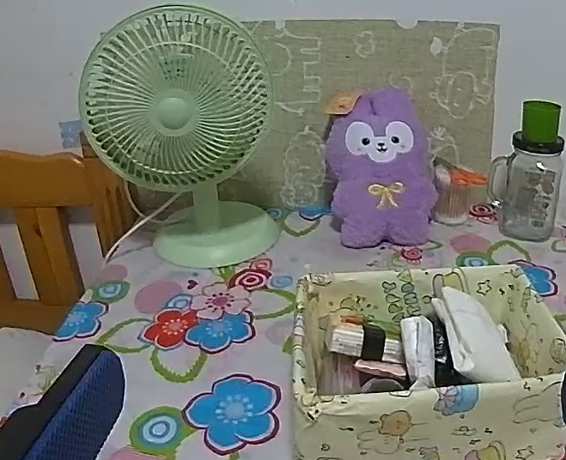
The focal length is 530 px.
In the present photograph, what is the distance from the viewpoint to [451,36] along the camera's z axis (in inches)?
27.38

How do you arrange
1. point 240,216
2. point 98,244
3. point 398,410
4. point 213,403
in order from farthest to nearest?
point 98,244, point 240,216, point 213,403, point 398,410

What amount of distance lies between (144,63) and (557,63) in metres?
0.59

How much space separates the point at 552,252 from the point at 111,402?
0.66 meters

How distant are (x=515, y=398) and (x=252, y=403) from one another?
0.750 feet

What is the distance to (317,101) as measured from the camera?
754 mm

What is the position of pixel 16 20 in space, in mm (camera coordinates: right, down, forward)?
(-431, -321, 716)

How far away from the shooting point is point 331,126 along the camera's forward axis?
0.74 meters

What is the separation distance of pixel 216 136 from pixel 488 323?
33.8 centimetres

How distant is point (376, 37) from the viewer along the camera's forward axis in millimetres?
707

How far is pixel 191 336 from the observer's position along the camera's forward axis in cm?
53.6

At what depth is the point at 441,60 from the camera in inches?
28.05

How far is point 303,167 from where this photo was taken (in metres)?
0.80

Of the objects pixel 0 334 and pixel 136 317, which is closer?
pixel 136 317

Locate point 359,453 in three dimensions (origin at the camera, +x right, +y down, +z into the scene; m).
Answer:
(0.047, 0.148, 0.325)

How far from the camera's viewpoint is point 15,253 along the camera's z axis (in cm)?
88.9

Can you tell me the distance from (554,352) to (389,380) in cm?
12.3

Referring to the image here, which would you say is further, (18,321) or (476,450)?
(18,321)

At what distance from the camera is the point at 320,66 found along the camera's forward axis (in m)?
0.73

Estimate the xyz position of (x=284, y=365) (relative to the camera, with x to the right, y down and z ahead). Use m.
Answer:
(0.000, 0.128, 0.489)

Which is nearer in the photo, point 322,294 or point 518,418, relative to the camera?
point 518,418

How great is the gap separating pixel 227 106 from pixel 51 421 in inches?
19.31

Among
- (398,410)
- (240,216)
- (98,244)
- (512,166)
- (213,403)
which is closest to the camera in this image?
(398,410)
